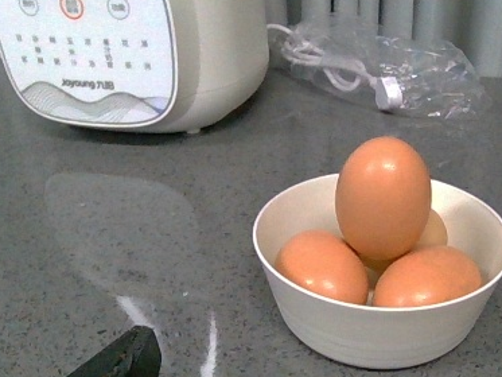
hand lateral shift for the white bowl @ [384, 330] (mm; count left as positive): -16
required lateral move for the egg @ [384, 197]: right
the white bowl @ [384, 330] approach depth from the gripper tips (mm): 89
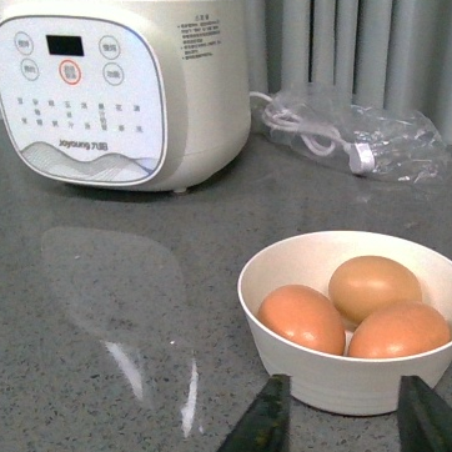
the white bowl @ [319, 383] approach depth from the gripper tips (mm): 93
